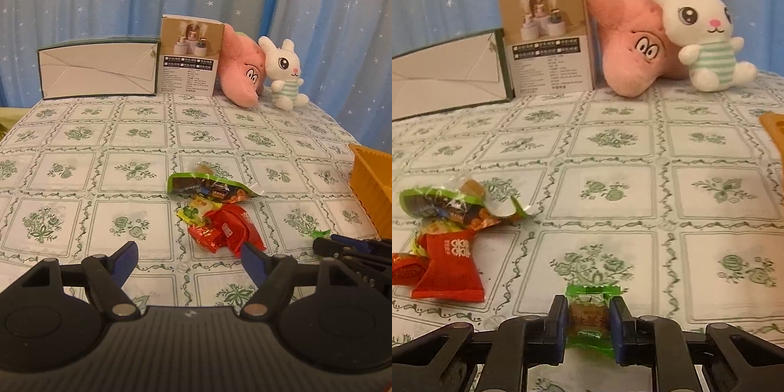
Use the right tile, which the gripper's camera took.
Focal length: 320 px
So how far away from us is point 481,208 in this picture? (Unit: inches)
9.1
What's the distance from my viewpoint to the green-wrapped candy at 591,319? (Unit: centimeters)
12.7
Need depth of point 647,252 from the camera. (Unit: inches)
8.1
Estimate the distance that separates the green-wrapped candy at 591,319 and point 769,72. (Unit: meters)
0.671
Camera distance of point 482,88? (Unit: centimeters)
49.8
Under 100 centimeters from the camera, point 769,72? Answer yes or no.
yes
